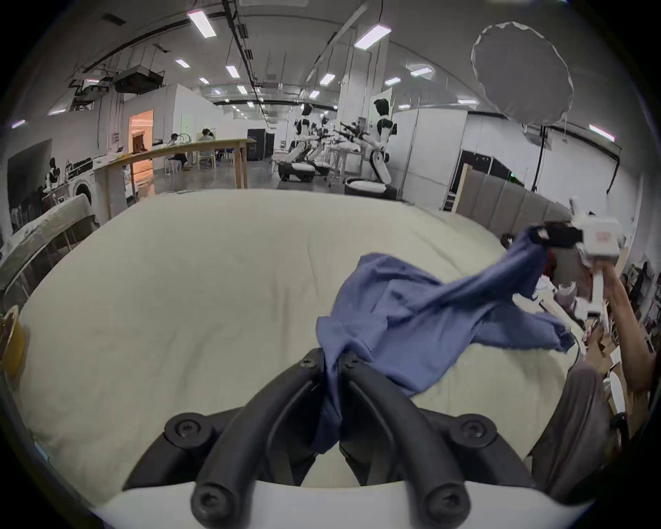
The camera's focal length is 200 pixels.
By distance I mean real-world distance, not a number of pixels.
The spot at pixel (435, 338) and the spot at pixel (245, 400) are 25.3 cm apart.
Of the spot at pixel (245, 400) and the spot at pixel (337, 235), the shallower in depth is the spot at pixel (245, 400).
Of the spot at pixel (217, 363) and the spot at pixel (476, 222), the one farther from the camera is the spot at pixel (476, 222).
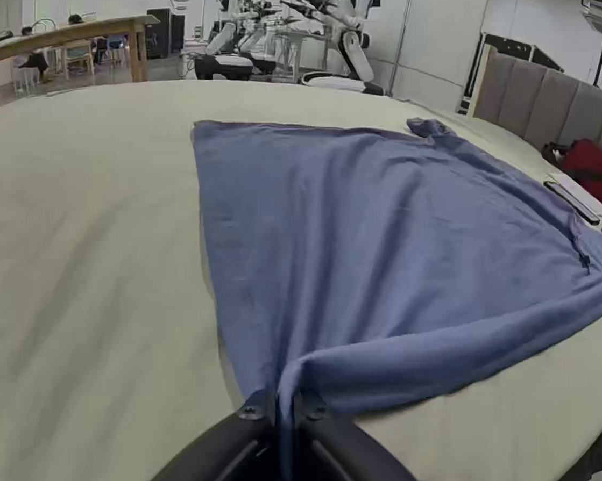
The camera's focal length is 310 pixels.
The spot at pixel (409, 35) and the spot at pixel (483, 460) are 377.7 cm apart.
Of the spot at pixel (483, 460) and the spot at pixel (513, 183), the shallower in depth is the spot at pixel (483, 460).
Of the spot at pixel (231, 23) and the spot at pixel (81, 464), the one farther from the camera is the spot at pixel (231, 23).
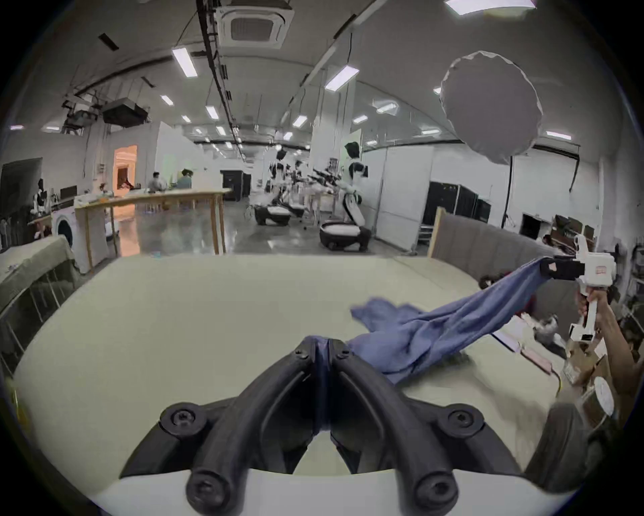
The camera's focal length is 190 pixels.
The spot at pixel (431, 106) and the spot at pixel (204, 235) are 844.7 cm apart.
Of the spot at pixel (431, 106) and the spot at pixel (257, 264), the shallower in depth is the spot at pixel (257, 264).
Of the spot at pixel (433, 262) and the spot at pixel (314, 229), the one farther from the camera is the spot at pixel (314, 229).
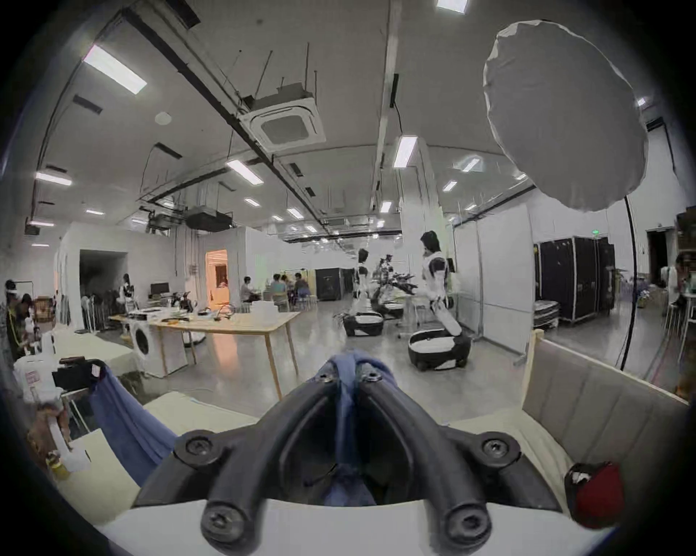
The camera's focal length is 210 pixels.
The spot at pixel (183, 228) and the spot at pixel (297, 325) are 595.6 cm apart.
Of the spot at pixel (251, 234) and the spot at pixel (392, 109), the shallower in depth is the spot at pixel (392, 109).
Of the spot at pixel (297, 325) and the spot at pixel (298, 170), the one farther from the camera is the spot at pixel (298, 170).
